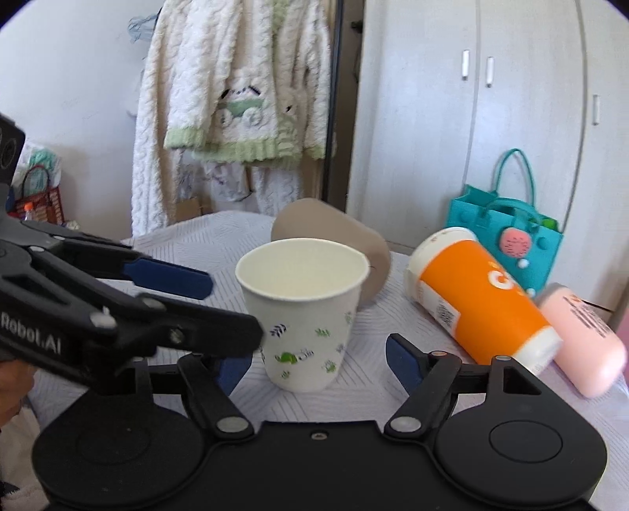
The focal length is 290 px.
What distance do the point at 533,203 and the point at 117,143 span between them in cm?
162.0

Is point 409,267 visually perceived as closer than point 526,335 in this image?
No

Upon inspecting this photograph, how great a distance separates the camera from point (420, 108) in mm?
706

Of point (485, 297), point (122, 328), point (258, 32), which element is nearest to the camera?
point (122, 328)

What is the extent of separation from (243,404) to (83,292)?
0.12 m

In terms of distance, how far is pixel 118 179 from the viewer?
3.572 feet

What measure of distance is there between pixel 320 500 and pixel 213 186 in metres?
1.40

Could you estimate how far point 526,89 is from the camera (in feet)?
1.75

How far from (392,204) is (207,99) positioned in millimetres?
607

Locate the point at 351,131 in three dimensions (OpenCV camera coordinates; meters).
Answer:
(0.131, -0.576, 1.077)

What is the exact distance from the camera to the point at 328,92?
0.75 metres

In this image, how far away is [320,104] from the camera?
0.77 meters

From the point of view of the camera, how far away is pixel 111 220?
112.8 centimetres

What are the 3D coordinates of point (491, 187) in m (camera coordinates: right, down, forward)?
(0.493, -0.248, 0.706)

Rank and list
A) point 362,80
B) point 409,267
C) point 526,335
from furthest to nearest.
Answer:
point 362,80, point 409,267, point 526,335

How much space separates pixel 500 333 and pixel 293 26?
2.864 feet

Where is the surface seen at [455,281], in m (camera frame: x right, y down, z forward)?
(0.106, 0.005, 0.210)

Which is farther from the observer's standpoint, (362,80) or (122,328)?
(362,80)

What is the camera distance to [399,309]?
26.6 cm

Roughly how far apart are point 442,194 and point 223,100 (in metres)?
0.65

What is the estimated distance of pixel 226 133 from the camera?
2.053 feet

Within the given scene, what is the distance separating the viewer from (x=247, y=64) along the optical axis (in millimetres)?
546

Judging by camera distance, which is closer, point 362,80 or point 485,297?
point 485,297
